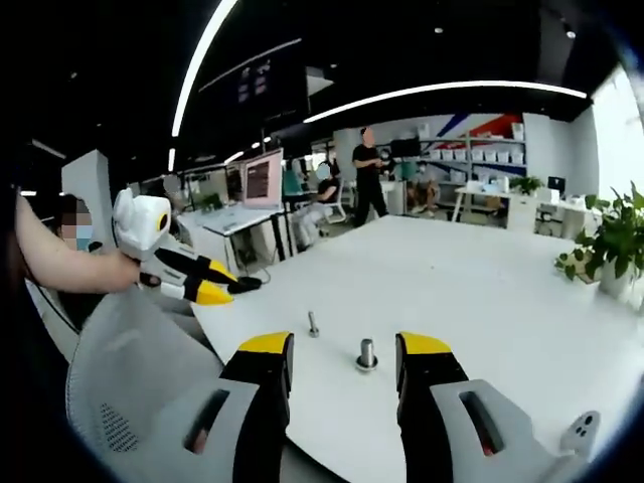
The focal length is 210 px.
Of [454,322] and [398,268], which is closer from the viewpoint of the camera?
[454,322]

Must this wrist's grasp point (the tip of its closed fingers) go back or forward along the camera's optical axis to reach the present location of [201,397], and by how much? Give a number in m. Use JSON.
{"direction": "back", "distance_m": 0.078}

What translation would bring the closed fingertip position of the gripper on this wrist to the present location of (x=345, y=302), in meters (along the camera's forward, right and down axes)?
(0.375, 0.008, 0.095)

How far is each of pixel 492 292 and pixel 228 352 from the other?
0.64 meters

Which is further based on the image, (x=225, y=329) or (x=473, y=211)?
(x=473, y=211)

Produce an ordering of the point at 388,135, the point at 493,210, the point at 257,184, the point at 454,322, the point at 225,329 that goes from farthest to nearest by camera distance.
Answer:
the point at 388,135 → the point at 493,210 → the point at 257,184 → the point at 225,329 → the point at 454,322

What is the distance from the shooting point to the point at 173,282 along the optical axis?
7.39 inches

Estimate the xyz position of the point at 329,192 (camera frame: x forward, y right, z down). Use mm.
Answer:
(2638, -102, -604)

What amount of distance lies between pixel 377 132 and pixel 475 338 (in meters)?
6.40

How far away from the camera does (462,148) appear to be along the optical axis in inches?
166.52

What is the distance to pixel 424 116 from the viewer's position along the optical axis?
4.69 meters

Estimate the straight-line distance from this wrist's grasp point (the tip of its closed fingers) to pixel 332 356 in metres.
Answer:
0.26

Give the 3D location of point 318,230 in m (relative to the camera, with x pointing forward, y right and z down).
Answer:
(2.612, -0.236, -0.119)

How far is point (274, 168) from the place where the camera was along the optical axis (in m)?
0.81

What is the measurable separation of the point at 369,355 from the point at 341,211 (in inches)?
101.28

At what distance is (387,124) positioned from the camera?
5379 millimetres

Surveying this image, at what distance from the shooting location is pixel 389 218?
1.26 m

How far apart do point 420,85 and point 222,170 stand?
4914mm

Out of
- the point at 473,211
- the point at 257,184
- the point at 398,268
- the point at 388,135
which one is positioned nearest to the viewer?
the point at 398,268

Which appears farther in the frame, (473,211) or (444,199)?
(444,199)

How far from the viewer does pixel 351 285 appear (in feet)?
1.89

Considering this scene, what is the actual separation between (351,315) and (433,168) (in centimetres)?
540.0

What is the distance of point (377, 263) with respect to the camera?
69.5cm

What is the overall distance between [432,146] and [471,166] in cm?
116.1

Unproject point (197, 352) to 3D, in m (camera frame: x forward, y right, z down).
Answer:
(0.287, -0.257, 0.206)

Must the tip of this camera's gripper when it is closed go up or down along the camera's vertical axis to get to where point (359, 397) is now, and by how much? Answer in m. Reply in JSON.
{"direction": "down", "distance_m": 0.178}

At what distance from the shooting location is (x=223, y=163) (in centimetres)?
458.4
